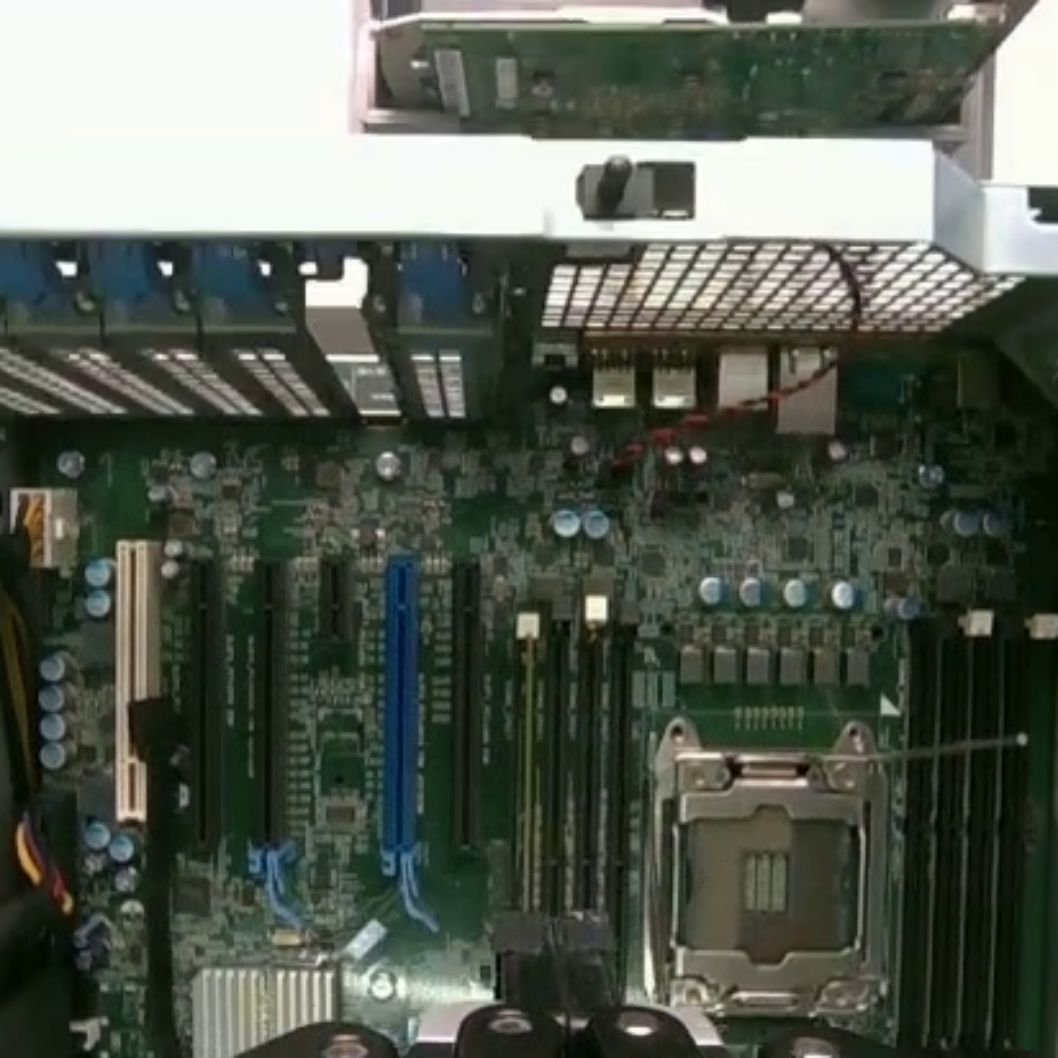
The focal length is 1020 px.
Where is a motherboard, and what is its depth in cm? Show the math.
Position in the image: (653, 704)
Opposite edges: (42, 760), (1033, 691)
Apparent size = sqrt((1033 - 42)**2 + (760 - 691)**2) = 993 px
True size ~ 31.2 cm
Distance = focal length * true size / apparent size = 1020 * 31.2 / 993 = 32.0 cm
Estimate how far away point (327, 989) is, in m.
0.32
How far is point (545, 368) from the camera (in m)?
0.31
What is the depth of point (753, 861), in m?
0.32
